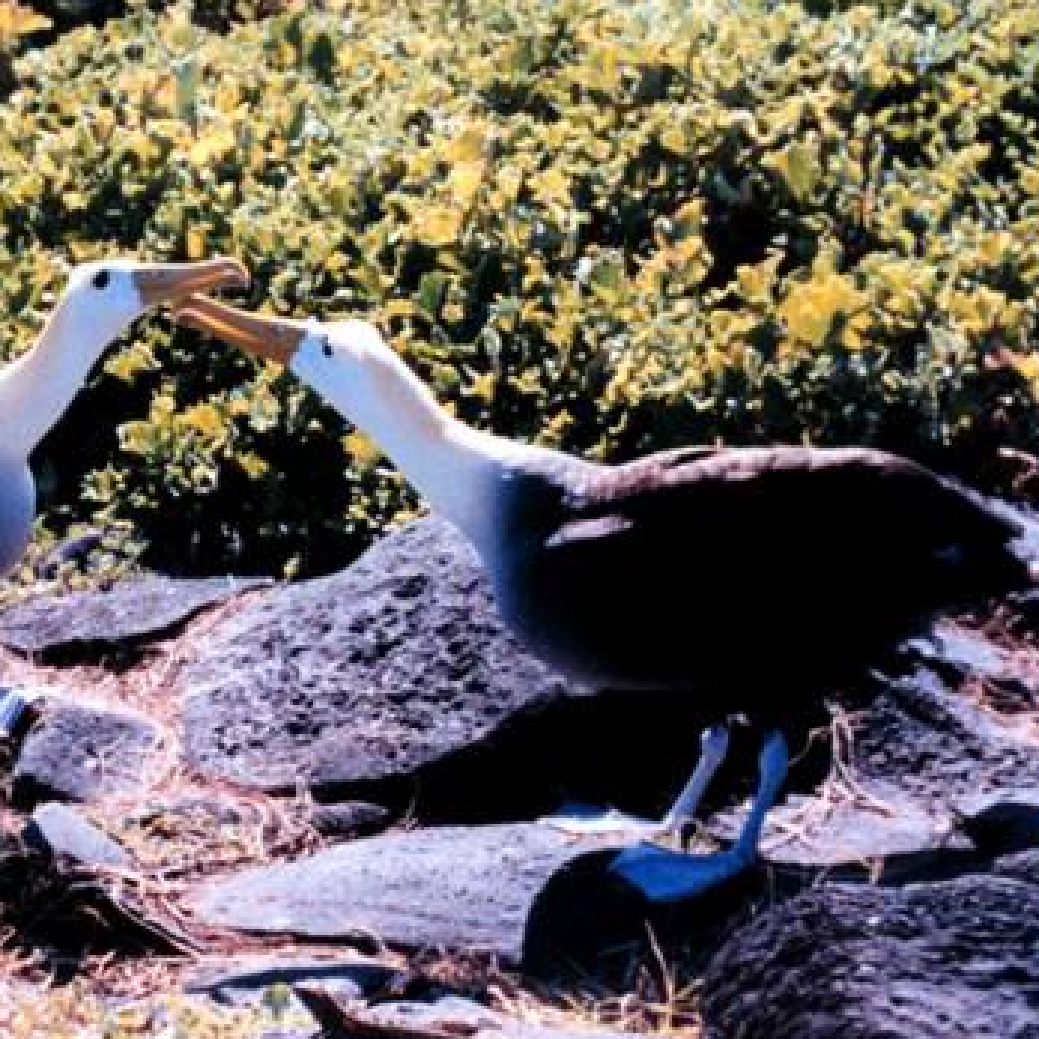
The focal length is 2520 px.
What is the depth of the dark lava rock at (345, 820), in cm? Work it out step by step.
Edges: (307, 821), (393, 815)
Real span ≈ 18.5 cm
Apparent span = sqrt((393 - 307)^2 + (821 - 815)^2) = 86 px
Distance = focal length * real span / apparent span = 2520 * 18.5 / 86 = 542.1 cm
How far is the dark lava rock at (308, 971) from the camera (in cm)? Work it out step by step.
Edges: (183, 983), (409, 976)
Real span ≈ 40.5 cm
Apparent span = sqrt((409 - 183)^2 + (983 - 976)^2) = 226 px
Distance = focal length * real span / apparent span = 2520 * 40.5 / 226 = 451.6 cm
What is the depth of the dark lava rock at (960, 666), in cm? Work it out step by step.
Edges: (919, 635), (1035, 704)
Real span ≈ 30.8 cm
Apparent span = sqrt((1035 - 919)^2 + (704 - 635)^2) = 135 px
Distance = focal length * real span / apparent span = 2520 * 30.8 / 135 = 574.9 cm
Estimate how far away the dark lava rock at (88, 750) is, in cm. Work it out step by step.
Edges: (15, 752), (163, 752)
Real span ≈ 33.2 cm
Apparent span = 163 - 15 = 148 px
Distance = focal length * real span / apparent span = 2520 * 33.2 / 148 = 565.3 cm
